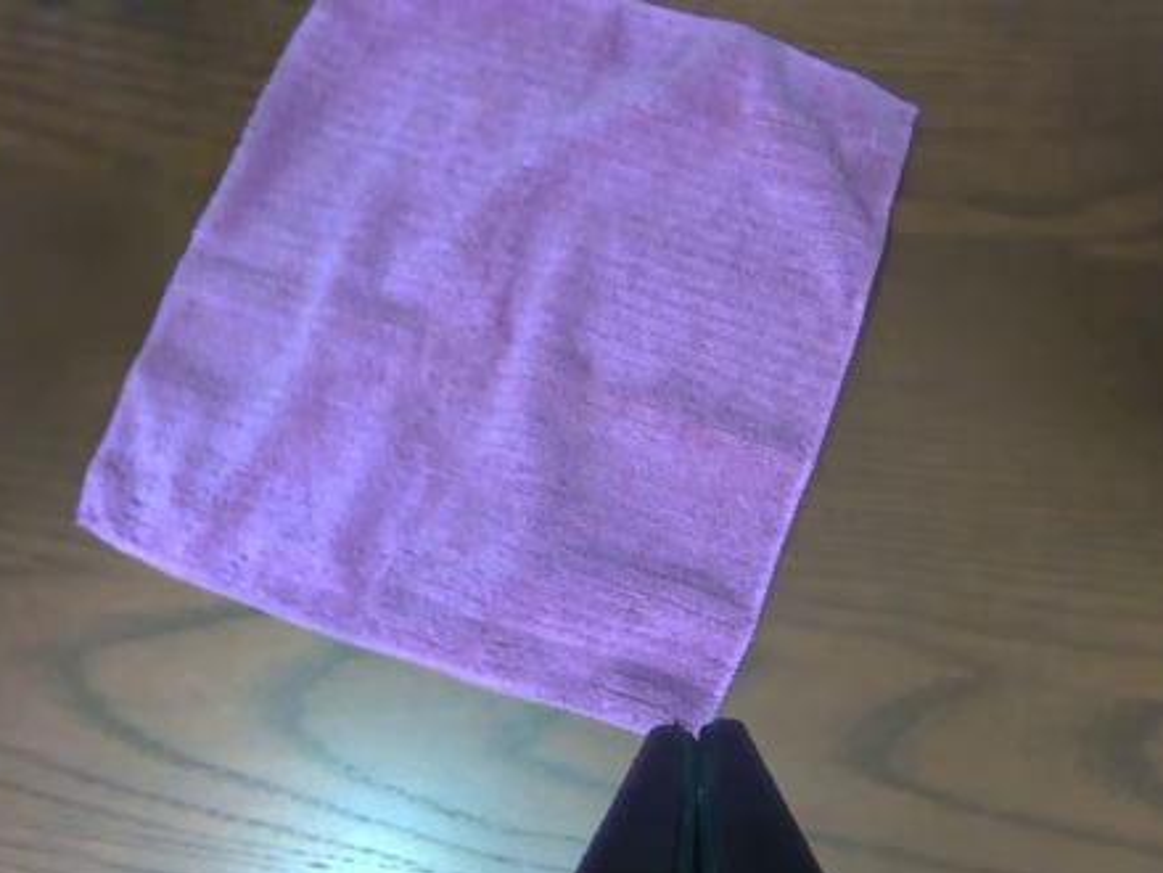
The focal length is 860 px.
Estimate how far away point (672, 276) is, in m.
0.362
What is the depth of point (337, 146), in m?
0.380
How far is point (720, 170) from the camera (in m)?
0.368
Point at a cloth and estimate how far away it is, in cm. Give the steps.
Pixel: (461, 448)
Opposite edges: (205, 213), (823, 432)
Apparent size = sqrt((823 - 205)**2 + (432 - 213)**2) = 656 px
Physical size ~ 28.8 cm
Distance from the camera = focal length * physical size / apparent size = 860 * 28.8 / 656 = 37.8 cm
